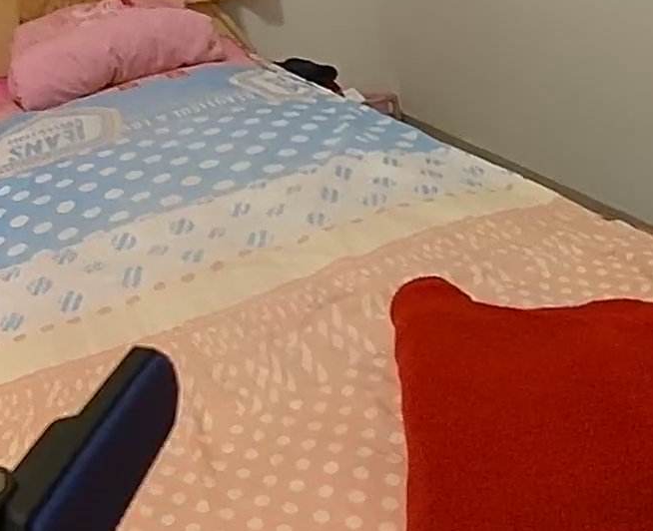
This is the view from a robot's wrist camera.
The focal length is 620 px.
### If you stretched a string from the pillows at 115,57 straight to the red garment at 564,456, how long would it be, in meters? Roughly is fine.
1.38

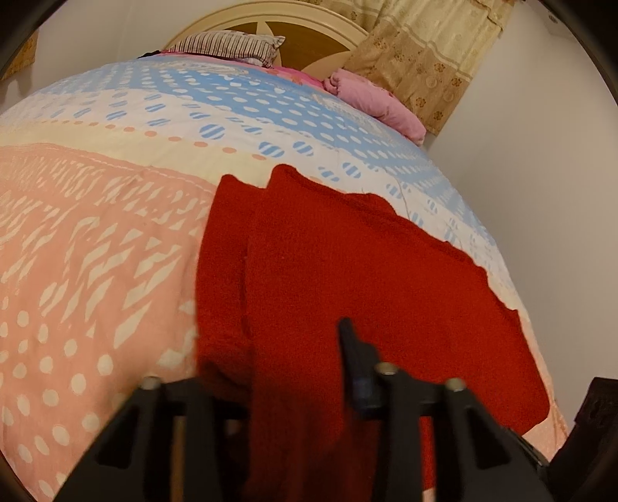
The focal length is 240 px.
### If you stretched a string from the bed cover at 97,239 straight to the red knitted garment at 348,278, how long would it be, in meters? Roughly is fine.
0.16

